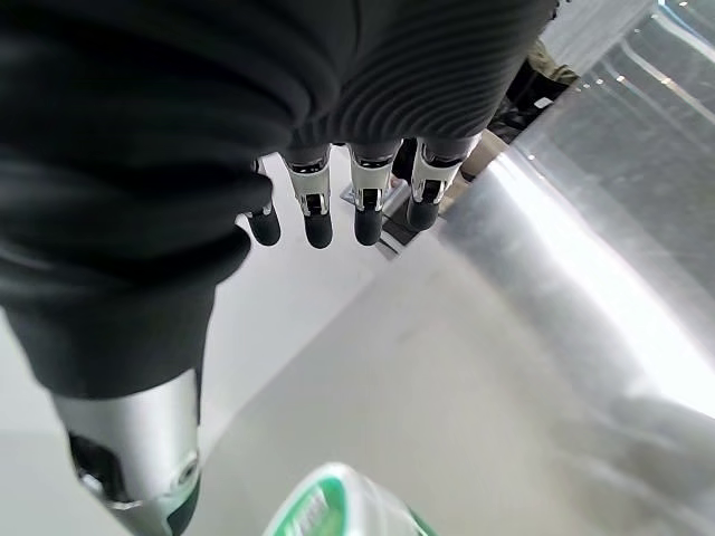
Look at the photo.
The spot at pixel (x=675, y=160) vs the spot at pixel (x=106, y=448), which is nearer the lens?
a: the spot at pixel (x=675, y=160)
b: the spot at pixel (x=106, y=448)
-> b: the spot at pixel (x=106, y=448)
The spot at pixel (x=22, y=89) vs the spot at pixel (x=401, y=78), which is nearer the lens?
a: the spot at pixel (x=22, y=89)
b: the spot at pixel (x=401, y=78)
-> a: the spot at pixel (x=22, y=89)
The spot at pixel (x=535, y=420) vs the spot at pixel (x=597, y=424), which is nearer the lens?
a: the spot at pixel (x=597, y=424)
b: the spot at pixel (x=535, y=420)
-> a: the spot at pixel (x=597, y=424)
